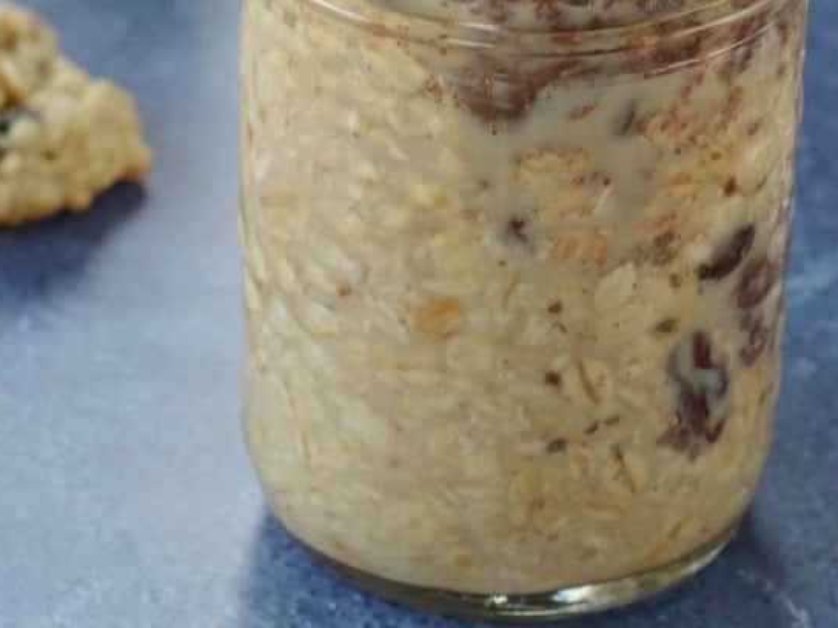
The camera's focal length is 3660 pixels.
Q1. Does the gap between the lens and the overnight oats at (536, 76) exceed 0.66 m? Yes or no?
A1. no

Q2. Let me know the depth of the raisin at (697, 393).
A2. 0.46 m

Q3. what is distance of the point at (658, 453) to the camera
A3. 0.46 m

